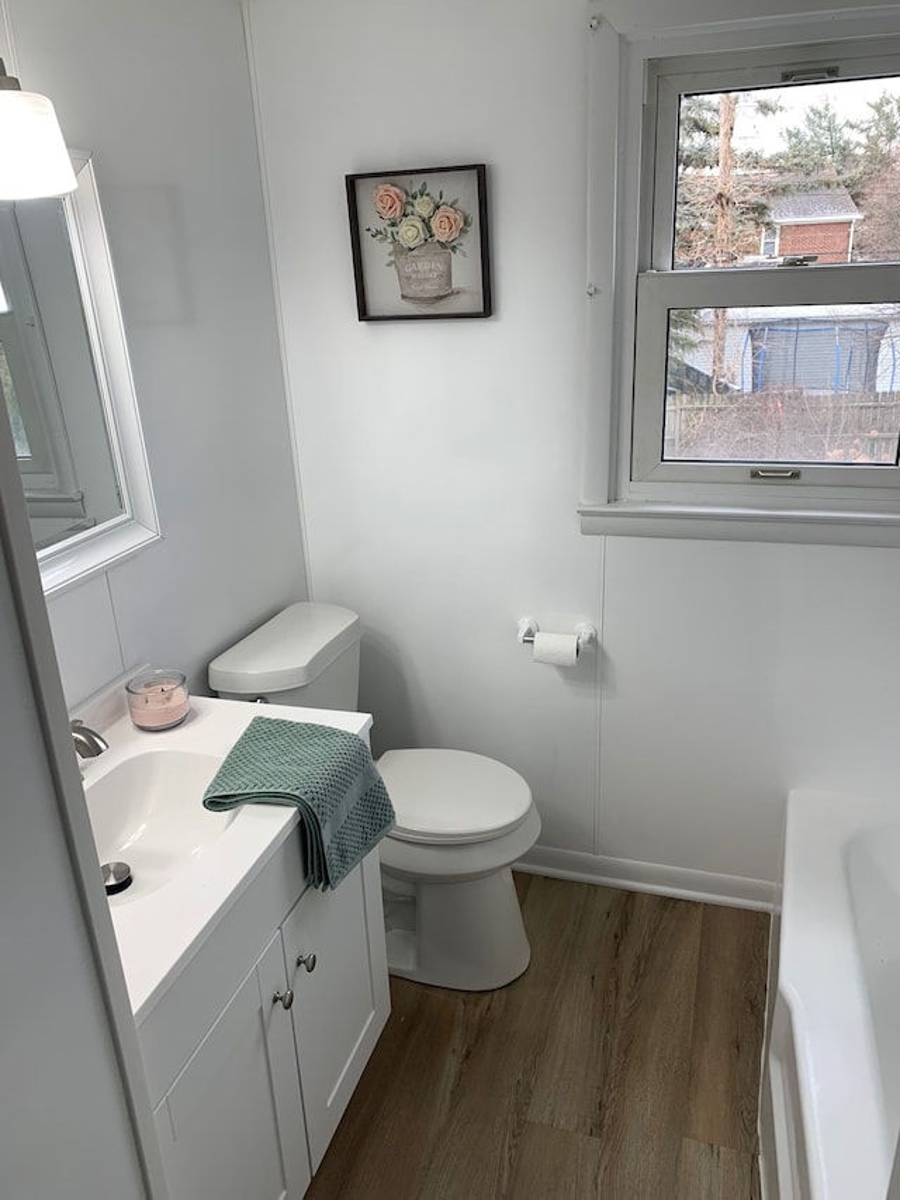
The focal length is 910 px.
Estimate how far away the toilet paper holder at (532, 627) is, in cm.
235.4
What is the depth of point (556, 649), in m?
2.289
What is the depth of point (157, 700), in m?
1.771
